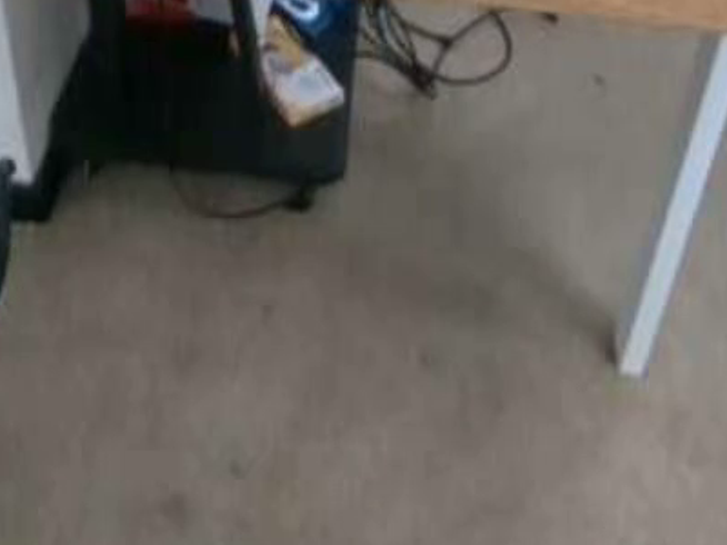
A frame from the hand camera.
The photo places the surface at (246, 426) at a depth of 114 centimeters.
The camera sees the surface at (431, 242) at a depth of 134 centimeters.
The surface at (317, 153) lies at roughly 131 centimeters from the camera.
